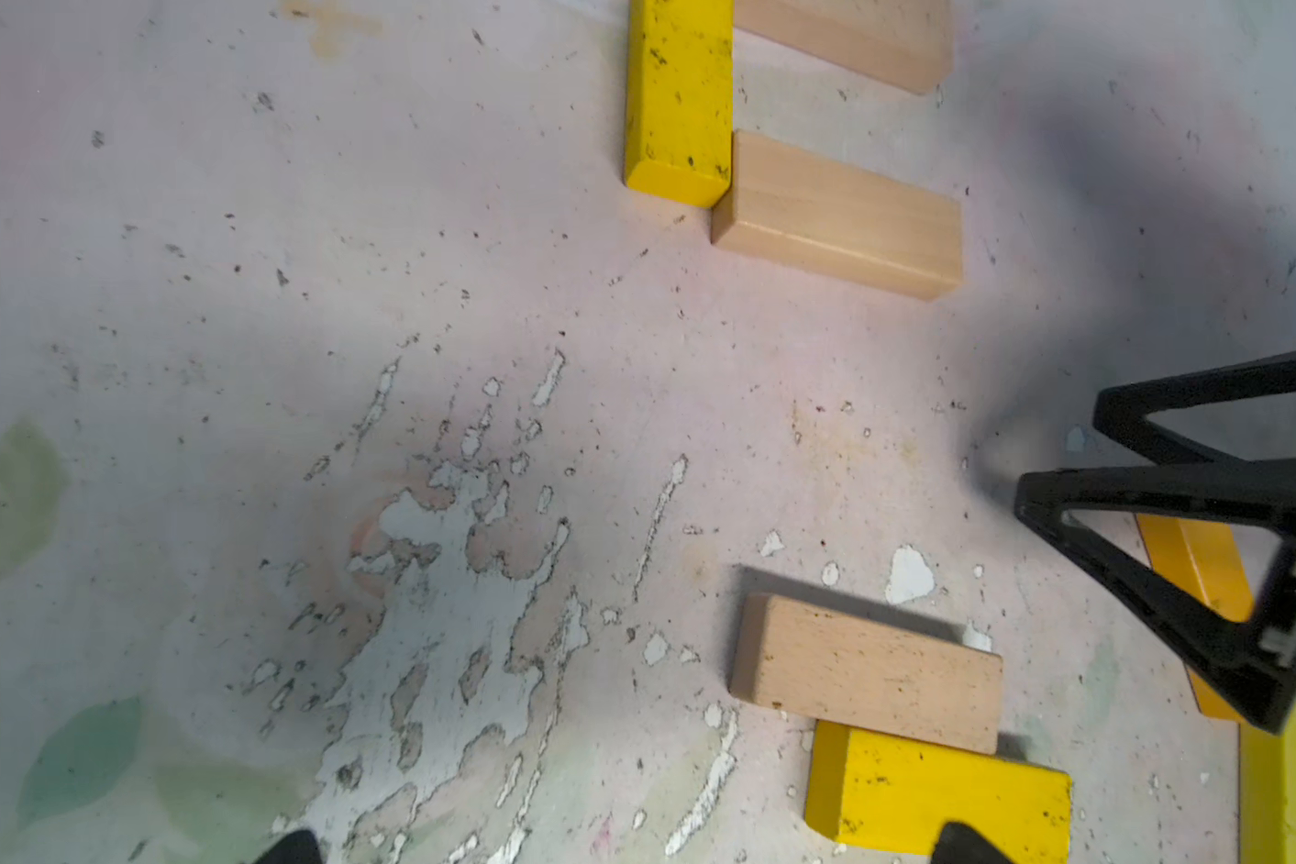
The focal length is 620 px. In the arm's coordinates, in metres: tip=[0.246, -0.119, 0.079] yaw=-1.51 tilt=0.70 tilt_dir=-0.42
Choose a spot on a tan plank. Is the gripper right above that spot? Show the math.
Tan plank: at (826, 665)
Going straight down, the gripper lands at: (530, 733)
Gap right in the image ~ 0.082 m
Gap up in the image ~ 0.013 m
Image right, in the arm's axes = (cos(yaw), sin(yaw)) = (cos(-1.51), sin(-1.51)) = (0.061, -0.998)
Image up, in the arm's axes = (-sin(yaw), cos(yaw)) = (0.998, 0.061)
Move = gap right * image right + gap up * image up = 0.082 * (0.061, -0.998) + 0.013 * (0.998, 0.061) = (0.018, -0.081) m
Goal = tip + move = (0.246, -0.119) + (0.018, -0.081) = (0.264, -0.200) m
Distance to move = sqrt(0.018**2 + (-0.081)**2) = 0.083 m
Lined up (within 0.02 m)? 0.083 >= 0.02, so no
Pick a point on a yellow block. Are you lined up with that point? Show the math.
Yellow block: at (888, 787)
Going straight down, the gripper lands at: (530, 733)
Gap right in the image ~ 0.101 m
Gap up in the image ~ -0.020 m
Image right, in the arm's axes = (cos(yaw), sin(yaw)) = (cos(-1.51), sin(-1.51)) = (0.061, -0.998)
Image up, in the arm's axes = (-sin(yaw), cos(yaw)) = (0.998, 0.061)
Move = gap right * image right + gap up * image up = 0.101 * (0.061, -0.998) + (-0.020) * (0.998, 0.061) = (-0.014, -0.102) m
Goal = tip + move = (0.246, -0.119) + (-0.014, -0.102) = (0.232, -0.221) m
Distance to move = sqrt((-0.014)**2 + (-0.102)**2) = 0.103 m
Lined up (within 0.02 m)? 0.103 >= 0.02, so no
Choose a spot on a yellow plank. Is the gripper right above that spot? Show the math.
Yellow plank: at (1285, 764)
Going straight down, the gripper lands at: (530, 733)
Gap right in the image ~ 0.298 m
Gap up in the image ~ -0.032 m
Image right, in the arm's axes = (cos(yaw), sin(yaw)) = (cos(-1.51), sin(-1.51)) = (0.061, -0.998)
Image up, in the arm's axes = (-sin(yaw), cos(yaw)) = (0.998, 0.061)
Move = gap right * image right + gap up * image up = 0.298 * (0.061, -0.998) + (-0.032) * (0.998, 0.061) = (-0.014, -0.299) m
Goal = tip + move = (0.246, -0.119) + (-0.014, -0.299) = (0.232, -0.418) m
Distance to move = sqrt((-0.014)**2 + (-0.299)**2) = 0.299 m
Lined up (within 0.02 m)? 0.299 >= 0.02, so no
